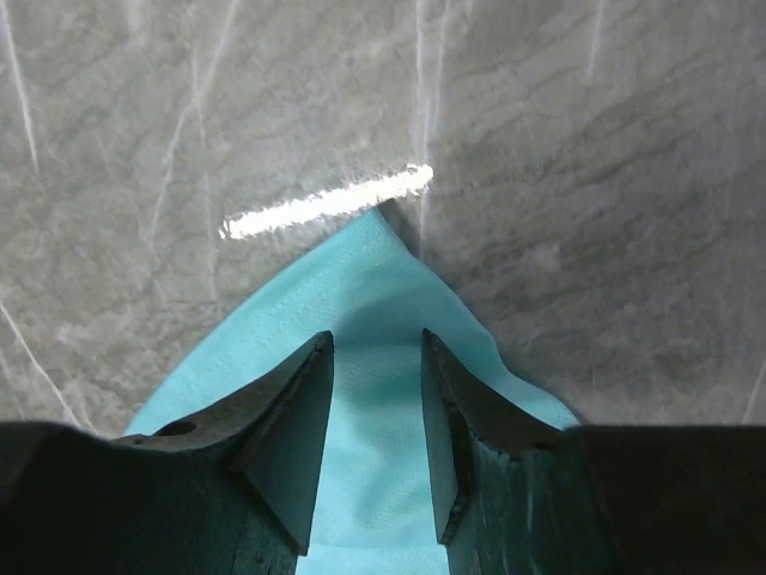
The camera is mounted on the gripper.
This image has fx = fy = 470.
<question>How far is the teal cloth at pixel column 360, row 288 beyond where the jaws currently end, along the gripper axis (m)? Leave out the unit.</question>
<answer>0.012</answer>
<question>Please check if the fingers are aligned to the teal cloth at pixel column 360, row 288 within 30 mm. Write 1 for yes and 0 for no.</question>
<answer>1</answer>
